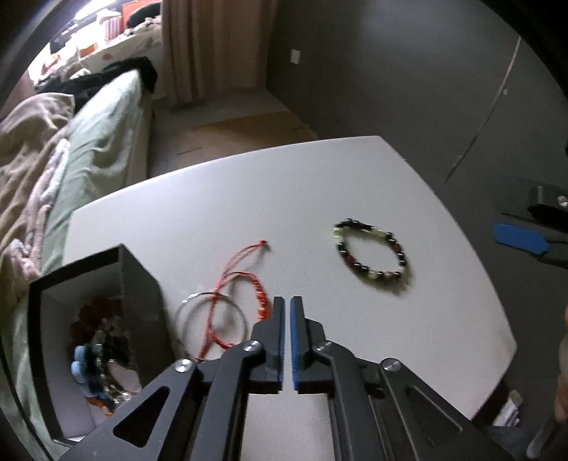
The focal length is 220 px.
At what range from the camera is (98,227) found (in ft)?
0.528

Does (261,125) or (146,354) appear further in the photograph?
(261,125)

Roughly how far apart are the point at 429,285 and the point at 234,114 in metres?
1.282

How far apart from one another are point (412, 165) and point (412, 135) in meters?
0.096

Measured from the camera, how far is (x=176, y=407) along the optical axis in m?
0.044

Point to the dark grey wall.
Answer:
(390, 71)

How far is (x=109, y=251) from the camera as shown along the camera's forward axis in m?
0.094

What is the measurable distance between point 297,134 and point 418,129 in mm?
651

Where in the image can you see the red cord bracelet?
(245,279)

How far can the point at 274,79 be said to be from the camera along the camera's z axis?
1.132 meters

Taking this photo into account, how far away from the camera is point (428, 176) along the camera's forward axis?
1.723ft

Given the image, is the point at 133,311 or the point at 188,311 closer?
the point at 133,311

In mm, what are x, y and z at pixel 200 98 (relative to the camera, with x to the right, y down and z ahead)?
(-555, -971, 1111)

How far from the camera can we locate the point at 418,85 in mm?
408

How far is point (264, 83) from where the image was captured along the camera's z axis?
1245mm

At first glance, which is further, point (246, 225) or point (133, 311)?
point (246, 225)

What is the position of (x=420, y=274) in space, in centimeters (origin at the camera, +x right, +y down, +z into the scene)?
(12.2, 2.6, 17.1)

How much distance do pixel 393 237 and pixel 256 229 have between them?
4.96 inches

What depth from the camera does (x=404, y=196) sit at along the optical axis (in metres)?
0.216
